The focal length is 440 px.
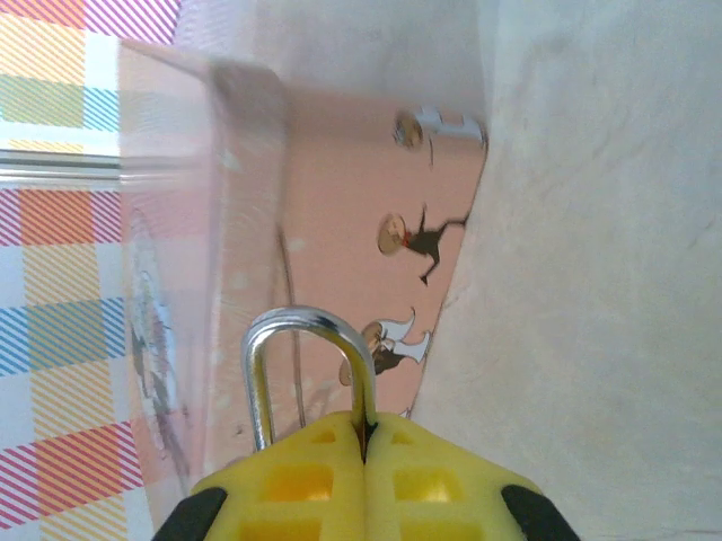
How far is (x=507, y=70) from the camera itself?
13.4 centimetres

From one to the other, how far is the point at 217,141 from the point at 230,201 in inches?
0.53

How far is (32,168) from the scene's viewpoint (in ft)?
2.051

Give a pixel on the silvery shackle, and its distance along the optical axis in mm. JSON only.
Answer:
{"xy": [306, 365], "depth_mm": 135}

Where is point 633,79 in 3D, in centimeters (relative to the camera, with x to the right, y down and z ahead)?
(6.7, -4.6, 10.5)

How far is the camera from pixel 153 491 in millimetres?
237

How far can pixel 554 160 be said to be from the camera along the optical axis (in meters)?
0.124

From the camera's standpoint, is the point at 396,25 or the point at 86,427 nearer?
the point at 396,25

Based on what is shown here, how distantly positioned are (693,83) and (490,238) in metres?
0.065

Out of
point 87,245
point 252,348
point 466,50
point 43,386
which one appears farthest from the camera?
point 87,245

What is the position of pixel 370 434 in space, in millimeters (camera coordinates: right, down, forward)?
(3, 30, 81)

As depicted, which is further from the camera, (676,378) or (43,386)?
(43,386)

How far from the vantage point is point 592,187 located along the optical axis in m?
0.116

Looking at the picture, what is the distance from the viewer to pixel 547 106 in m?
0.124

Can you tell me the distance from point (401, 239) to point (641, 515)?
3.80 inches

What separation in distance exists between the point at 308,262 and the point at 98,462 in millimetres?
596

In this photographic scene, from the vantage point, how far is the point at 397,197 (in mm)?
130

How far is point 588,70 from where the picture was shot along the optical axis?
11.4 centimetres
